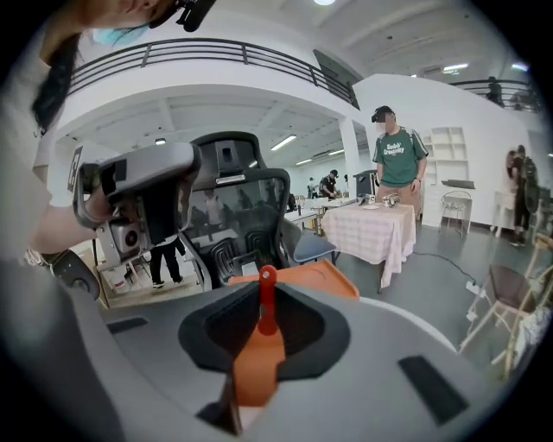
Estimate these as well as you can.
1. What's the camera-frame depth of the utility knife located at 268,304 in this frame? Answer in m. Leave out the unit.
0.098
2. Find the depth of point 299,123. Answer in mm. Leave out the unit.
2835
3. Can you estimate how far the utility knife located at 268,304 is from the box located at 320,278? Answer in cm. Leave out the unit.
18.8
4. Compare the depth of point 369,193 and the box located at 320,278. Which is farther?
point 369,193
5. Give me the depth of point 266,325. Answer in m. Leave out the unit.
0.100
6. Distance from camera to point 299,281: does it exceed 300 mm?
no
